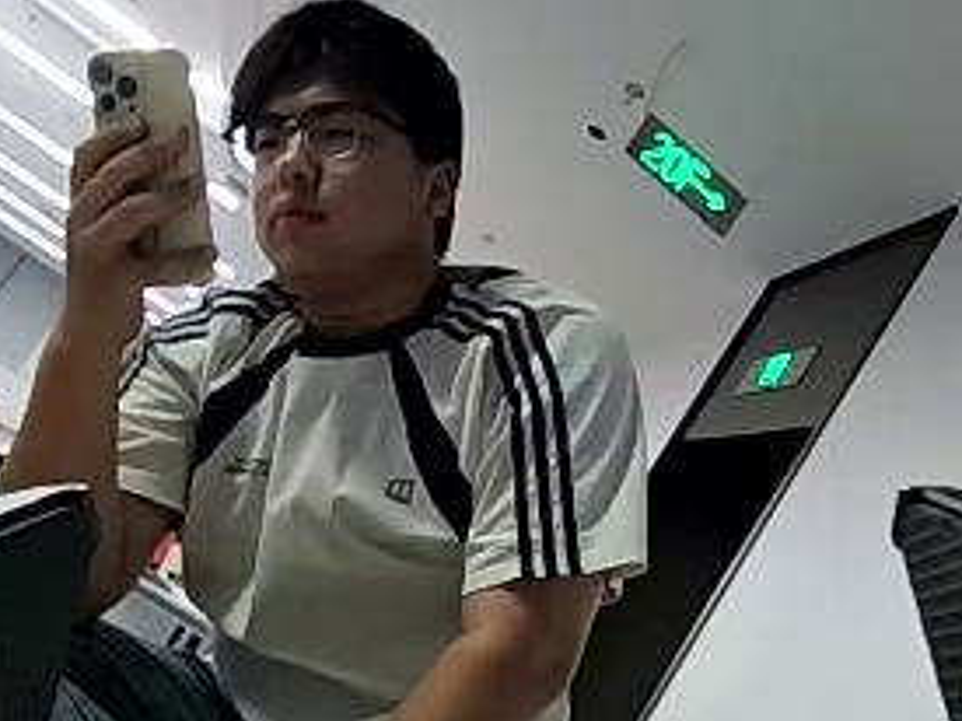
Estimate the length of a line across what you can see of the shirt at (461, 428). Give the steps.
True span ≈ 45.5 cm
Edge pixels: (186, 586), (620, 337)
Span in pixels = √((620 - 186)² + (586 - 337)²) = 500 px
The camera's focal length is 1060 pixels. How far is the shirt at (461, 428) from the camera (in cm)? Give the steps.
Depth = focal length · true span / span in pixels = 1060 · 45.5 / 500 = 96.5 cm
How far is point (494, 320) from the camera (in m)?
0.927
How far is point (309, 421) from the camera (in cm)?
93.5
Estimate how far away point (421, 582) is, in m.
0.899
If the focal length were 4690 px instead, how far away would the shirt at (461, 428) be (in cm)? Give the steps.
Depth = focal length · true span / span in pixels = 4690 · 45.5 / 500 = 426.8 cm
